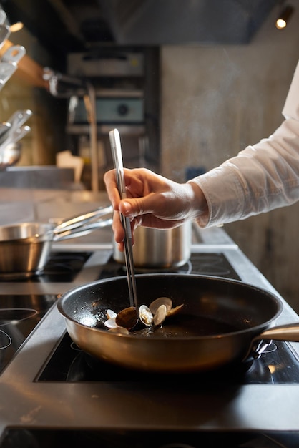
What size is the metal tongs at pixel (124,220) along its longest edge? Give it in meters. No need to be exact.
0.23 meters
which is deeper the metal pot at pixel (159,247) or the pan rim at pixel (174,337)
The metal pot
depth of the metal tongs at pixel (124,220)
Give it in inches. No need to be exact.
36 inches
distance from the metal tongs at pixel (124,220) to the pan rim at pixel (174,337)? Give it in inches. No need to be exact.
7 inches
